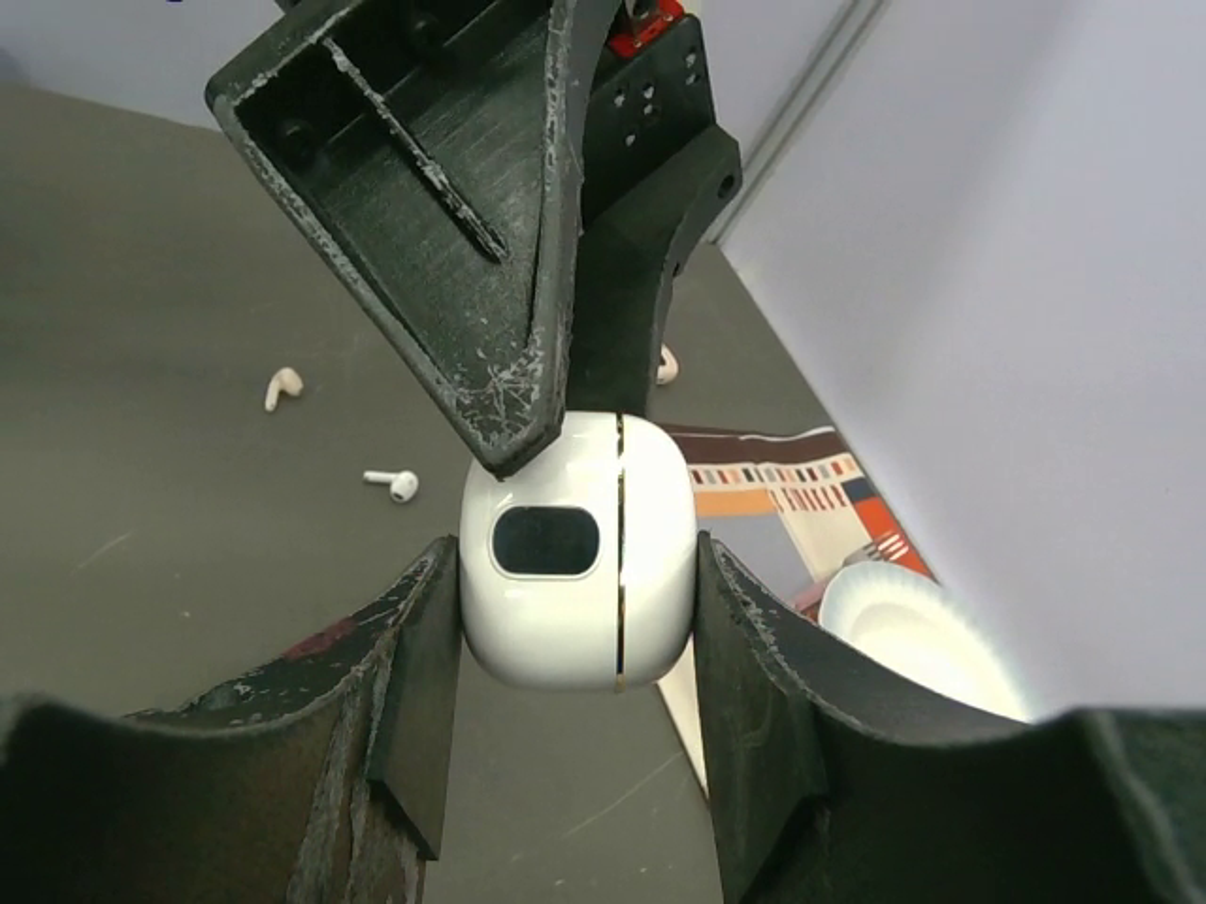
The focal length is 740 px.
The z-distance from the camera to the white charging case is 130 millimetres.
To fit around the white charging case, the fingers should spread 42 millimetres.
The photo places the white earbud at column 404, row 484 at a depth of 446 millimetres.
